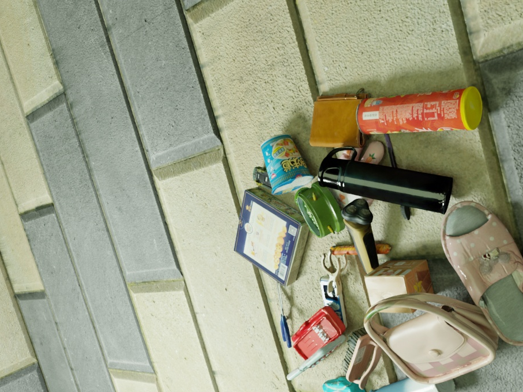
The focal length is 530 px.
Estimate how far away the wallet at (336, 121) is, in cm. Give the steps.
Edge pixels: (310, 134), (363, 134)
Real size across the line of sight ~ 10.6 cm
Size in the image = 363 - 310 = 53 px
Depth = focal length * real size / size in the image = 530 * 10.6 / 53 = 106.0 cm
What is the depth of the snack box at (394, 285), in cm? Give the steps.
Edge pixels: (365, 285), (432, 285)
Real size across the line of sight ~ 13.3 cm
Size in the image = 432 - 365 = 67 px
Depth = focal length * real size / size in the image = 530 * 13.3 / 67 = 105.2 cm
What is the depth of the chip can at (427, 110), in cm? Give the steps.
Edge pixels: (357, 120), (482, 106)
Real size across the line of sight ~ 22.3 cm
Size in the image = sqrt((482 - 357)**2 + (120 - 106)**2) = 126 px
Depth = focal length * real size / size in the image = 530 * 22.3 / 126 = 93.8 cm
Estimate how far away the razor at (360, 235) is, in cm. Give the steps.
Edge pixels: (351, 201), (378, 266)
Real size across the line of sight ~ 13.9 cm
Size in the image = sqrt((378 - 351)**2 + (266 - 201)**2) = 70 px
Depth = focal length * real size / size in the image = 530 * 13.9 / 70 = 105.2 cm
